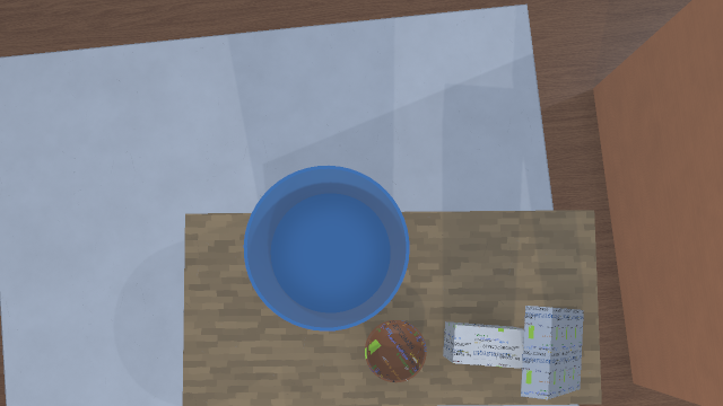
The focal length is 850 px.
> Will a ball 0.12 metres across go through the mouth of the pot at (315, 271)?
yes
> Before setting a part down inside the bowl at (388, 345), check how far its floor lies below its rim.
0.02 metres
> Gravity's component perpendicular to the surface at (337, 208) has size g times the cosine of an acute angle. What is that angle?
0°
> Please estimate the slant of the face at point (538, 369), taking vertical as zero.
64°
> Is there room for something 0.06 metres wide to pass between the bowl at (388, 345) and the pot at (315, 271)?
no
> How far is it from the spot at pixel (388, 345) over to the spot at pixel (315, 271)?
0.14 metres
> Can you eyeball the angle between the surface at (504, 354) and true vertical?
90°
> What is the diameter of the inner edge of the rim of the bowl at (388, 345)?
0.08 metres
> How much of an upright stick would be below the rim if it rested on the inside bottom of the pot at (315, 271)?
0.13 metres
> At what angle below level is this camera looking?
84°
